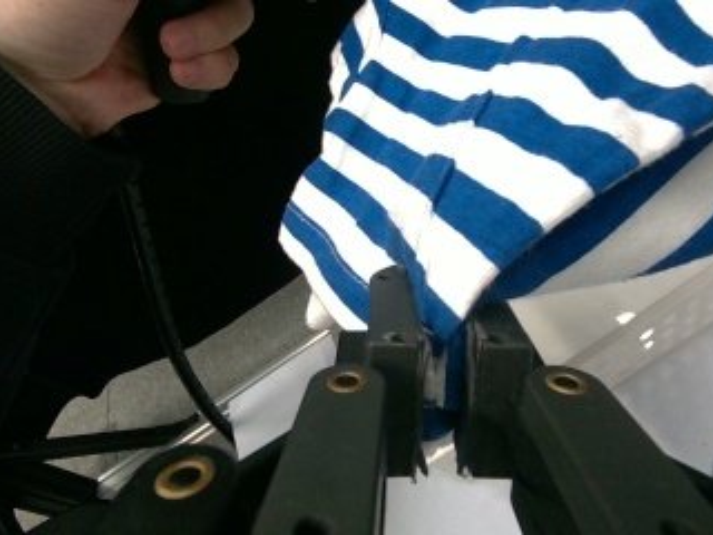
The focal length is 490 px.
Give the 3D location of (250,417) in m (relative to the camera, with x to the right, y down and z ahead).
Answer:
(-0.080, 0.115, 0.373)

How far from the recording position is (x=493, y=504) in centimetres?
26.3

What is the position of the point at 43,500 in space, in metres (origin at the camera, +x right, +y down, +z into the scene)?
(-0.732, 0.546, 1.162)

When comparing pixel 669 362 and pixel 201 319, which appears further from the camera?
pixel 201 319

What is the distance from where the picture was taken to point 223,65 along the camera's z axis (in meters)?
0.207

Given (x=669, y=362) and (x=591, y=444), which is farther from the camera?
(x=669, y=362)

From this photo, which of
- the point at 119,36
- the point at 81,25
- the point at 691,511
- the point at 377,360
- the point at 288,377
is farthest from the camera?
the point at 288,377

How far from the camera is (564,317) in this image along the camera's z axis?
27.0cm

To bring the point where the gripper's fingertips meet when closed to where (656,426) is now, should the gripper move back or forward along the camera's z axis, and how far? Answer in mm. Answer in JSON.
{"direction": "forward", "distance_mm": 136}

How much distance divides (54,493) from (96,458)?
16.9 cm

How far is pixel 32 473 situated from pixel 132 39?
1289 mm

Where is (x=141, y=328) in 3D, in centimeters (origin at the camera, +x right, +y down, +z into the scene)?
(-52.6, 15.0, 121.0)

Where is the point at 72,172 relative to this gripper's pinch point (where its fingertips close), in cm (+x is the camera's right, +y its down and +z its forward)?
(-13.6, -4.7, 10.1)

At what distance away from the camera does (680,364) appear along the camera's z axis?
0.260m

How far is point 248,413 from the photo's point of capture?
1.234 feet

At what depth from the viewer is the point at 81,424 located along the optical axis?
4.876ft

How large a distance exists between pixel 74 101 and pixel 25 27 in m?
0.034

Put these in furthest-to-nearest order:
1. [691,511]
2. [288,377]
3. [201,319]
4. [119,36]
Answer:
1. [201,319]
2. [288,377]
3. [119,36]
4. [691,511]

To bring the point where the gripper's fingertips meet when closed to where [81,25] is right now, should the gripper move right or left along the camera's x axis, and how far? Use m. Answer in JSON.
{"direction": "left", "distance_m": 0.111}

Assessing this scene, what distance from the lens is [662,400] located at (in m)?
0.253

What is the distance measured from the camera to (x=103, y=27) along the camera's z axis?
0.175m

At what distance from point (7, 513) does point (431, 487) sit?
1.270 metres

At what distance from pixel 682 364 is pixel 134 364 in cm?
129.0

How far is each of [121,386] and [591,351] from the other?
1.571 m

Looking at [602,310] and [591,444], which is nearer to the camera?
[591,444]

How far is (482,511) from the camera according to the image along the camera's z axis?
0.264 metres

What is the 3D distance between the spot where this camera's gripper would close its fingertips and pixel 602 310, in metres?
0.189
